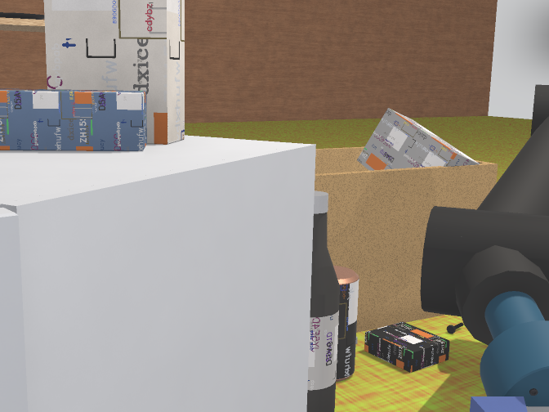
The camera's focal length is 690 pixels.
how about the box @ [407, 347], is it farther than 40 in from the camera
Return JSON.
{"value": false}
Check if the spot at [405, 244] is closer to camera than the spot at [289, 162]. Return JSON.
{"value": false}
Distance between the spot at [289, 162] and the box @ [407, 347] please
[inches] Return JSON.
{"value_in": 16.7}
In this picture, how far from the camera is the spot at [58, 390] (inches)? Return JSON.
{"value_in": 11.7}
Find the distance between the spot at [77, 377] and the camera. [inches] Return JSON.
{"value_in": 12.1}
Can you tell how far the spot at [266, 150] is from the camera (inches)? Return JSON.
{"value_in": 18.9}
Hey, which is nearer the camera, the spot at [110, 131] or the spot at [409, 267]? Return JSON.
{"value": "spot at [110, 131]"}
